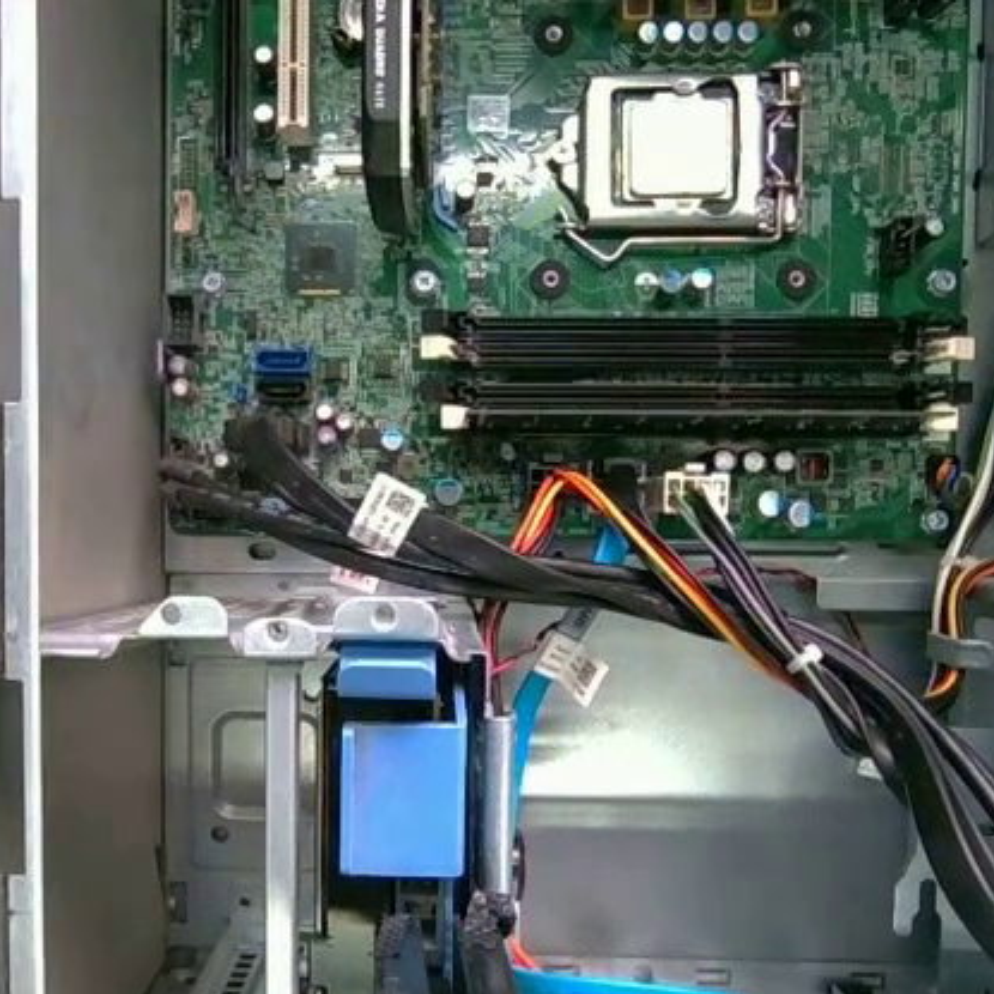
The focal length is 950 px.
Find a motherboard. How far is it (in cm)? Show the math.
Pixel: (494, 240)
Edge pixels: (168, 271), (961, 271)
Size in pixels = 961 - 168 = 793 px
Physical size: about 24.3 cm
Depth = focal length * physical size / size in pixels = 950 * 24.3 / 793 = 29.1 cm
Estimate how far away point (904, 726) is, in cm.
22.5
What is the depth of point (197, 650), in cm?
31.8
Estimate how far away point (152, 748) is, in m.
0.302
